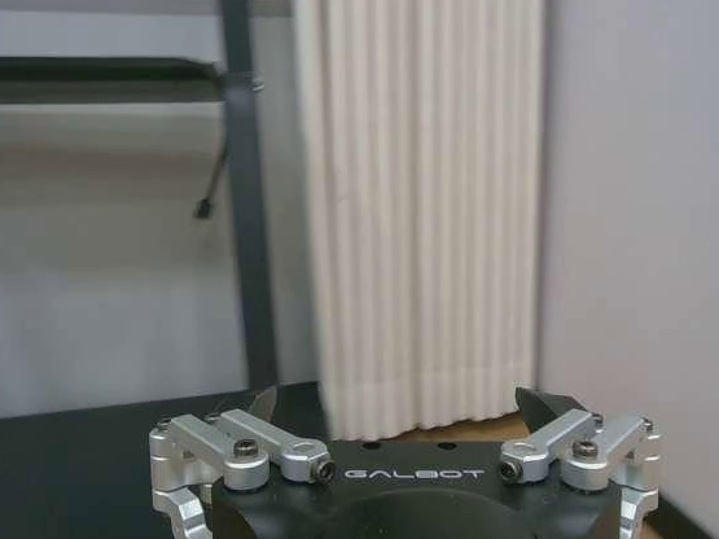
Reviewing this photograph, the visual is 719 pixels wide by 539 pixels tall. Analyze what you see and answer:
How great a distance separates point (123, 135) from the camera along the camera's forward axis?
0.792 metres

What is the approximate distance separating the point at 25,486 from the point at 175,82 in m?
0.547

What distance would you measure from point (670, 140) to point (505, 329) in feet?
1.253

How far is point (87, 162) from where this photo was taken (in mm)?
790

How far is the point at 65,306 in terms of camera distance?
2.730 ft

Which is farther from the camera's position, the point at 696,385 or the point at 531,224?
the point at 531,224

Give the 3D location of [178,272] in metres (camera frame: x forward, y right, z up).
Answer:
(0.860, -0.306, -0.006)

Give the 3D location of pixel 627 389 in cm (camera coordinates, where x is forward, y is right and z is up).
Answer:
(68.9, 37.4, -16.8)

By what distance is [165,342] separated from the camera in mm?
882

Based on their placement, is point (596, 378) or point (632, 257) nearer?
point (632, 257)

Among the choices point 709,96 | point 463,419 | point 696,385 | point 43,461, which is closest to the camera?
point 709,96

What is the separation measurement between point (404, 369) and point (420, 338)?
57 mm

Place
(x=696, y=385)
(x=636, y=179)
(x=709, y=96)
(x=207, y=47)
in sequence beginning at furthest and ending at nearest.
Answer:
(x=207, y=47) > (x=636, y=179) > (x=696, y=385) > (x=709, y=96)

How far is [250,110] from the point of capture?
57.8 cm

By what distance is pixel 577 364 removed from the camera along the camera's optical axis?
0.794m

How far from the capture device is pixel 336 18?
0.689 metres

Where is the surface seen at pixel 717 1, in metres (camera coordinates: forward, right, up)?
(0.518, 0.372, 0.278)

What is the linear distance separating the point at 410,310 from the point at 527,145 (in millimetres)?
316

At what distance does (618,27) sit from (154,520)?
83.9cm

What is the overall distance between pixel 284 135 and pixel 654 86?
0.531 metres

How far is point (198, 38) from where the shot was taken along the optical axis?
2.567ft

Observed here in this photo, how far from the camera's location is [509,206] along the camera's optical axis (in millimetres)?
793

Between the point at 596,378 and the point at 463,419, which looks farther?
the point at 463,419
